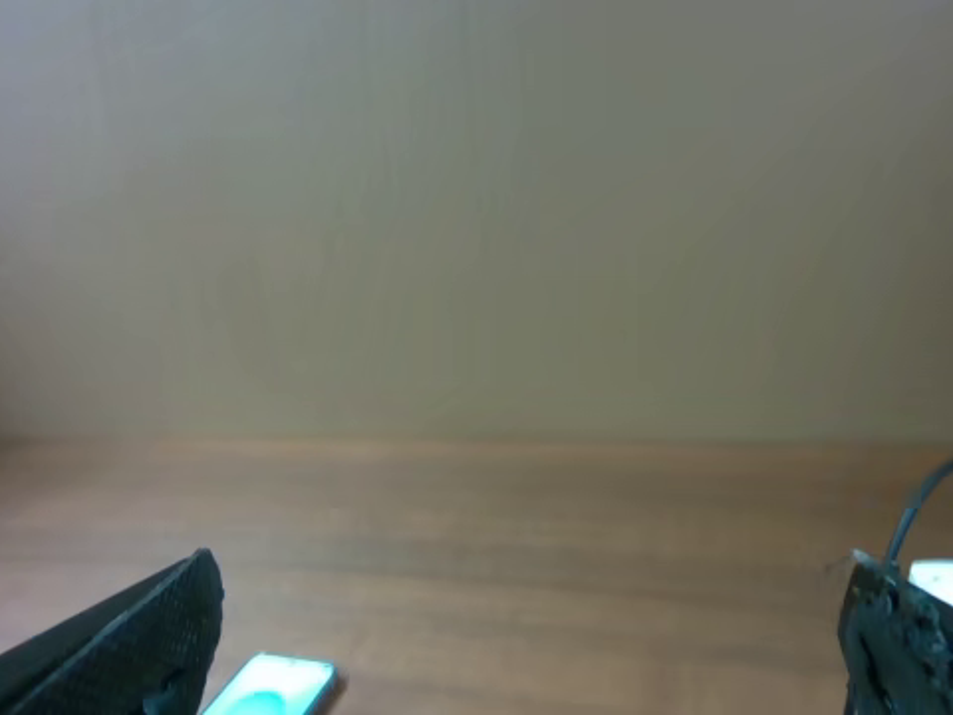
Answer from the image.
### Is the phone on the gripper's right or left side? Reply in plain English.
Left, that's it.

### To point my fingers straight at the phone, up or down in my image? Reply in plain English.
Head down to aim at the phone.

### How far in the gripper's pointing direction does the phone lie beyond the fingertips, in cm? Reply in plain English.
Roughly 20.6 cm ahead of the tips.

